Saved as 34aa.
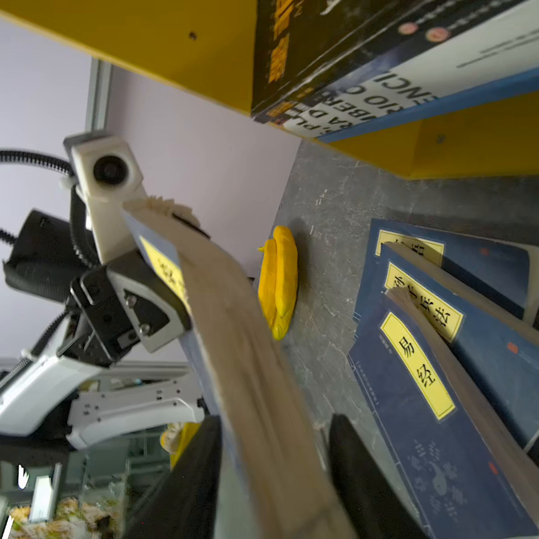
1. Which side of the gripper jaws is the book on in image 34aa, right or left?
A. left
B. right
B
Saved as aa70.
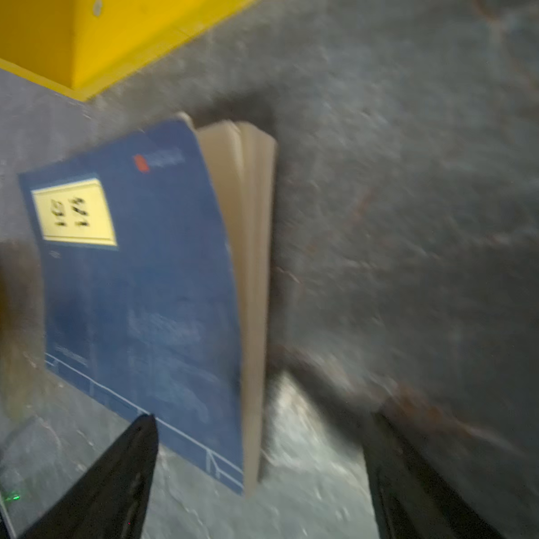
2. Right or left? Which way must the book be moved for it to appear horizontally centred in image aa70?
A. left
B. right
B
